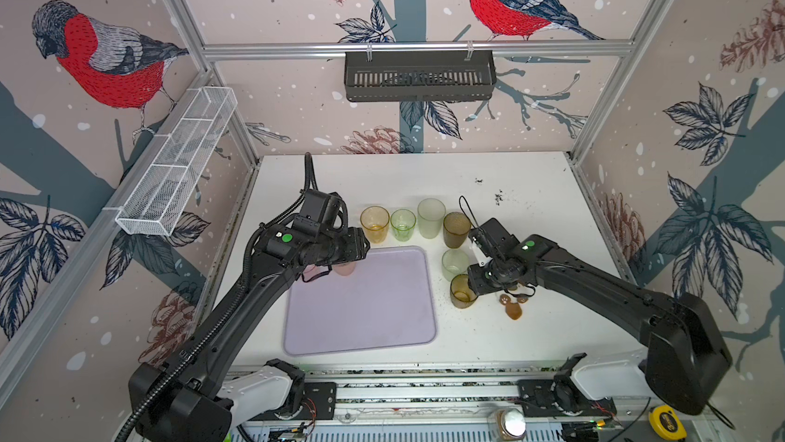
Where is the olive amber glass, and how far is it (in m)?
(461, 295), 0.898 m
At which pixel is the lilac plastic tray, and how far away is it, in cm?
(388, 299), 89.1 cm
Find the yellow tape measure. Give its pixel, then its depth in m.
(663, 419), 0.697 m
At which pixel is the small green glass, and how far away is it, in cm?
(403, 220), 99.7 cm
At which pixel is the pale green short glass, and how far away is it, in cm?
(454, 261), 93.6 cm
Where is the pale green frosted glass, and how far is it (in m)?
(431, 211), 0.949 m
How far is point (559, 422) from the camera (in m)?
0.720
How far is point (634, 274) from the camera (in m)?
0.979
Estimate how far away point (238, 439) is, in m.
0.704
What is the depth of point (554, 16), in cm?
90.7
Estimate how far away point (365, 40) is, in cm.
95.4
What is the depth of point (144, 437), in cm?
40.8
